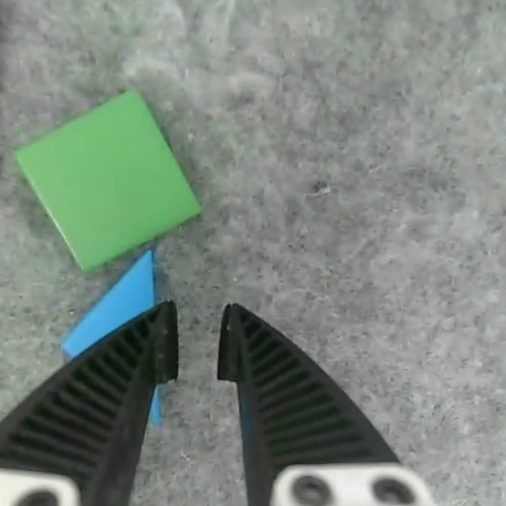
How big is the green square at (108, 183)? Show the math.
True span ≈ 3.5 cm
Edge pixels: (75, 120), (140, 243)
Span in the image = √((140 - 75)² + (243 - 120)²) = 139 px
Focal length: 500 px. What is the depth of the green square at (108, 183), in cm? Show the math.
Depth = focal length · true span / span in the image = 500 · 3.5 / 139 = 12.6 cm
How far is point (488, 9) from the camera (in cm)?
14.4
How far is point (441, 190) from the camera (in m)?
0.15
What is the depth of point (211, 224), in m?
0.14
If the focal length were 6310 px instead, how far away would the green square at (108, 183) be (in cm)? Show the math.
Depth = focal length · true span / span in the image = 6310 · 3.5 / 139 = 158.9 cm
